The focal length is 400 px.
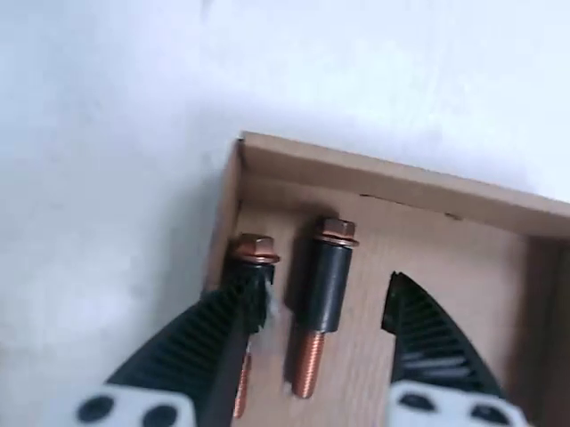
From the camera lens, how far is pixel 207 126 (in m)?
0.17

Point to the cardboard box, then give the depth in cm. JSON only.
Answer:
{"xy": [383, 174], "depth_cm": 12.5}

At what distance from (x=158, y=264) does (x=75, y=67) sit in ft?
0.29

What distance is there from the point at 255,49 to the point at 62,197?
10.2 cm

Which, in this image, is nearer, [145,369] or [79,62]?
[145,369]

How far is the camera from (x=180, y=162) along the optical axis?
0.17 metres

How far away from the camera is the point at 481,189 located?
12.5 cm

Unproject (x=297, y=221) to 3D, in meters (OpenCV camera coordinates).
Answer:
(0.002, 0.003, 0.172)

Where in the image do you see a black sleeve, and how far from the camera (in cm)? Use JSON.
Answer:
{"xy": [322, 282], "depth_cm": 15.8}

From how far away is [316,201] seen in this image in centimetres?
17.3

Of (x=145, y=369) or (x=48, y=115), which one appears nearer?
(x=145, y=369)

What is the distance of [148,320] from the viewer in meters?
0.17

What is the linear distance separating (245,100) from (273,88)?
0.044 ft

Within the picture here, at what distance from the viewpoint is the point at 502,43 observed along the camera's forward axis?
0.18 metres

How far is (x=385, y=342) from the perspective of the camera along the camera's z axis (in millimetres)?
175

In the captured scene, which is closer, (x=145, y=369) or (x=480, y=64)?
(x=145, y=369)

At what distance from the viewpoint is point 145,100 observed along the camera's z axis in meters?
0.17

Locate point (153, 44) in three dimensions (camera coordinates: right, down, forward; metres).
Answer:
(-0.059, -0.071, 0.170)

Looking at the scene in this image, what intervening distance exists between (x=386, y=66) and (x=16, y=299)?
0.608 feet
